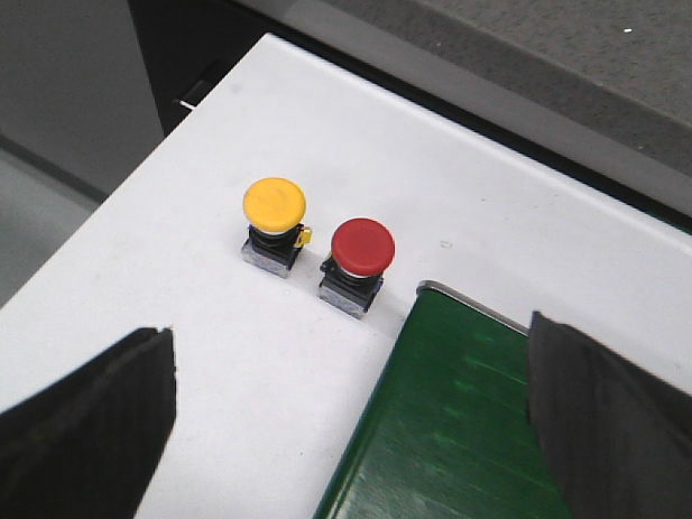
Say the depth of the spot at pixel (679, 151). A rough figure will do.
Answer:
~39 cm.
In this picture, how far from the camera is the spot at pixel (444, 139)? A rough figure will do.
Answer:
~47 cm.
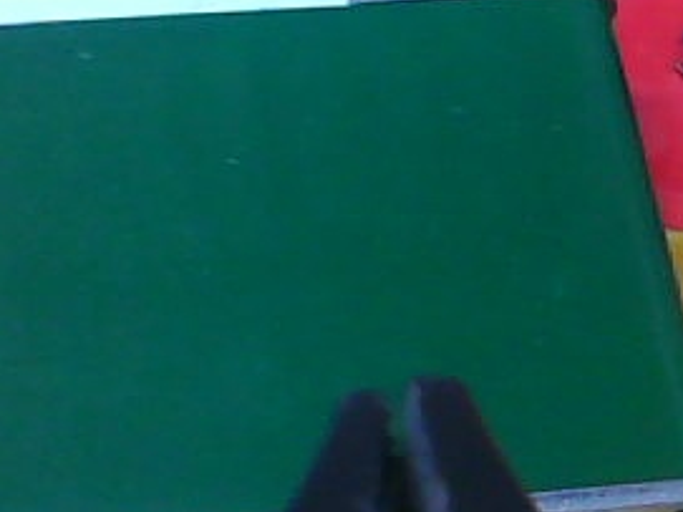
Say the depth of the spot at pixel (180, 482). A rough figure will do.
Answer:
~29 cm.
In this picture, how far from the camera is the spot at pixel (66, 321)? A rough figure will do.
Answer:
~31 cm.
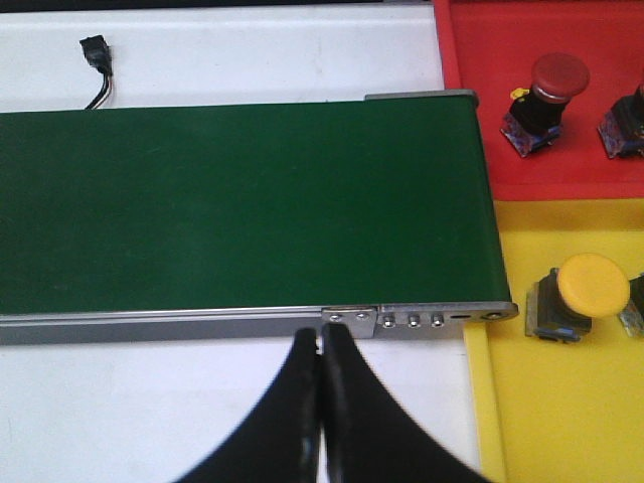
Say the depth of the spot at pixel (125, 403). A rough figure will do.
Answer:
~34 cm.
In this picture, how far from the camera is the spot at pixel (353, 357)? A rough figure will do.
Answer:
~10 cm.
